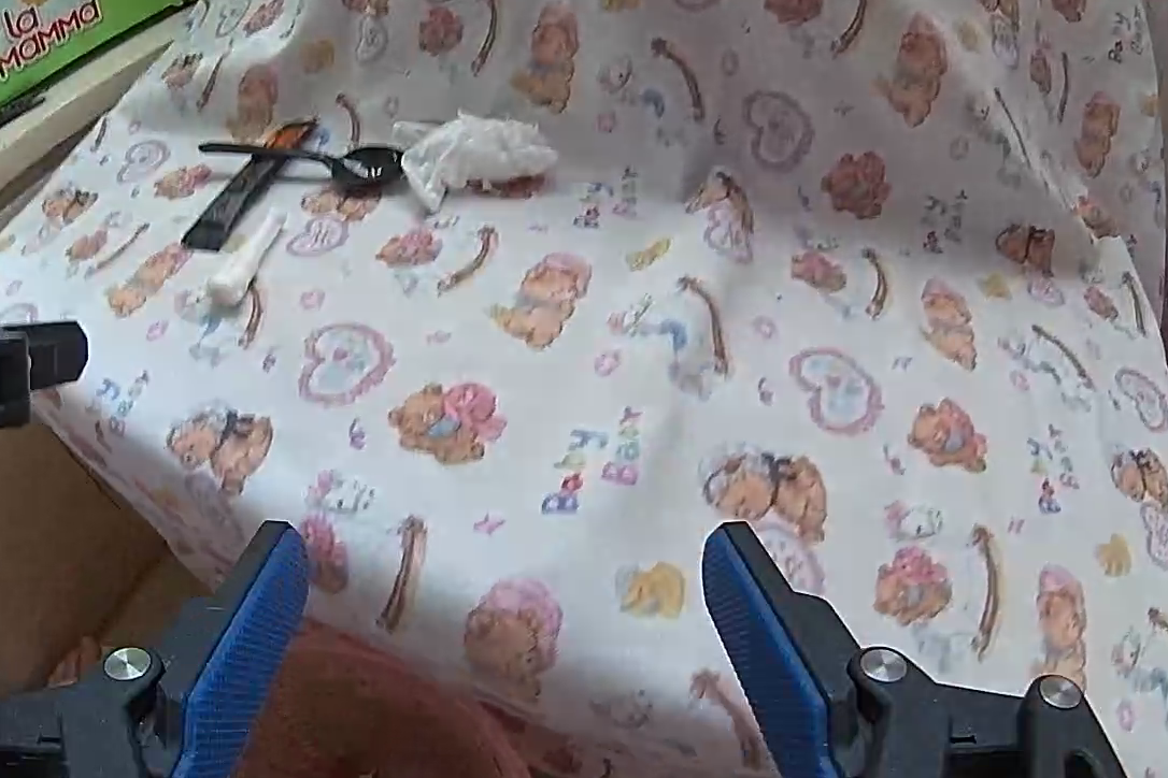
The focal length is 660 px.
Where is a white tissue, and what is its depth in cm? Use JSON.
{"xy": [468, 148], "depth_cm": 27.2}
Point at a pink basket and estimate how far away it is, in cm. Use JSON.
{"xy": [397, 725], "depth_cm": 43.0}
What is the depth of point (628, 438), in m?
0.18
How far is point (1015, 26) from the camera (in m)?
0.22
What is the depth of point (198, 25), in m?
0.38
